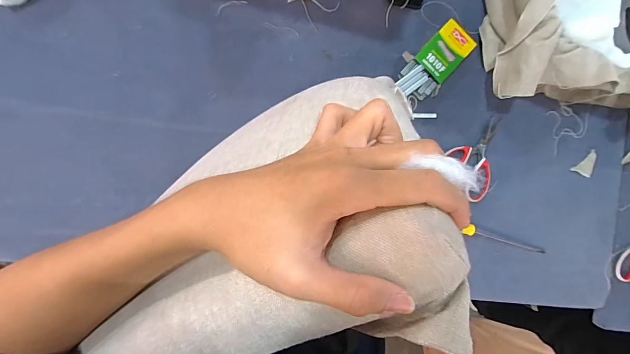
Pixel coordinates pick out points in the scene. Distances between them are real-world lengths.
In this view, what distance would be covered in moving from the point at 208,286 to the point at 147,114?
1.766 feet

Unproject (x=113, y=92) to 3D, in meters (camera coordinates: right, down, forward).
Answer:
(-0.371, -0.156, 0.666)

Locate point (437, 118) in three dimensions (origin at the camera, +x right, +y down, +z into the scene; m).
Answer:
(0.255, -0.120, 0.718)

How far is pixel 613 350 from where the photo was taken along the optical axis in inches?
32.90

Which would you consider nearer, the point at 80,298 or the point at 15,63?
the point at 80,298

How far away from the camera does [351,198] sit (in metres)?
0.187

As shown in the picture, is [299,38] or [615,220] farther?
[615,220]

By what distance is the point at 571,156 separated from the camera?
2.486ft

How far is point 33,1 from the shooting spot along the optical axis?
63.3cm

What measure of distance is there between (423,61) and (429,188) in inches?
22.25

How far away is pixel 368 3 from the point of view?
68.2 cm

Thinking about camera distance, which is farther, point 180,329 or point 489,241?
point 489,241

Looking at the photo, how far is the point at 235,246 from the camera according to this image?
19.6 centimetres

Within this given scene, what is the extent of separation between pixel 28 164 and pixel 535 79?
90.4 cm

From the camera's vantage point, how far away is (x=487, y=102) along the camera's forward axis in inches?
28.66

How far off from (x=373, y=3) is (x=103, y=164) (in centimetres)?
59.7

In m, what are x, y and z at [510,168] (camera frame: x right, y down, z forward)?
(0.421, -0.019, 0.737)

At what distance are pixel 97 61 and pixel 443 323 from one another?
0.723 metres

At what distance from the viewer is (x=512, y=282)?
722mm

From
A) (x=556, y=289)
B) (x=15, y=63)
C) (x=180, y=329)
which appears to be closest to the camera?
(x=180, y=329)

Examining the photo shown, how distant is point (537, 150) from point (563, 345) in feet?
2.086

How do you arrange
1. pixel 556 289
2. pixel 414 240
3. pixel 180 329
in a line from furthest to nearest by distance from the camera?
pixel 556 289
pixel 180 329
pixel 414 240

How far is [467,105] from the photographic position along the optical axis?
2.360 feet
